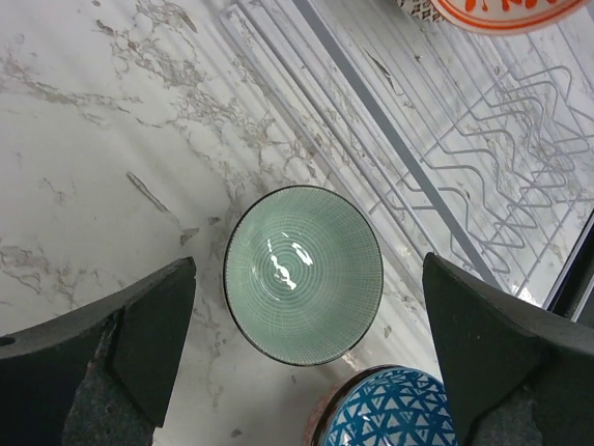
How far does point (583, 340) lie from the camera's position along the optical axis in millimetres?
71

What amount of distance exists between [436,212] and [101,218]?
11.44 inches

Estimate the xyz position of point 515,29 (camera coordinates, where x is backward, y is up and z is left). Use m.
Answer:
(-0.254, 0.125, -0.142)

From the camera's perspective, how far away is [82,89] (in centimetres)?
26.7

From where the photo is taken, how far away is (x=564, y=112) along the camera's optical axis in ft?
1.703

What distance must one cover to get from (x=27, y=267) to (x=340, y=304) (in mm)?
197

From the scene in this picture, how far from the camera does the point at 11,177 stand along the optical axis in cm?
24.3

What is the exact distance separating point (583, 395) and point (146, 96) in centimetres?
29.2

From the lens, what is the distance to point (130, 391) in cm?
9.9

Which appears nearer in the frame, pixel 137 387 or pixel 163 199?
pixel 137 387

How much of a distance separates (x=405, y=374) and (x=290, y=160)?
17.9cm

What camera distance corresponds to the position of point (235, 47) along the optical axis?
32.1 centimetres

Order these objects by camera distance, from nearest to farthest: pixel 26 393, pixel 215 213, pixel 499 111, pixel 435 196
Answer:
pixel 26 393, pixel 215 213, pixel 435 196, pixel 499 111

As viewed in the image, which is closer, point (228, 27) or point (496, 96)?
point (228, 27)

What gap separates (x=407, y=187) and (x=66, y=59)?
0.941 ft

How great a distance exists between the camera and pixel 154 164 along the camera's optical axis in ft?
0.920

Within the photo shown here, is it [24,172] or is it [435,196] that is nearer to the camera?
[24,172]

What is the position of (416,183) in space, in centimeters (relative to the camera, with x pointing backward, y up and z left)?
(-38.3, 3.8, -11.4)

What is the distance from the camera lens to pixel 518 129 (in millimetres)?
470

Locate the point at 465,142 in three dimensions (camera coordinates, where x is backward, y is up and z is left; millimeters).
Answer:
(-424, 86, -180)

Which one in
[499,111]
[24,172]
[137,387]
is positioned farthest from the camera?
[499,111]

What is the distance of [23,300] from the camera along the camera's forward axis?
0.238 meters

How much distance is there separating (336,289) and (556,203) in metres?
0.350
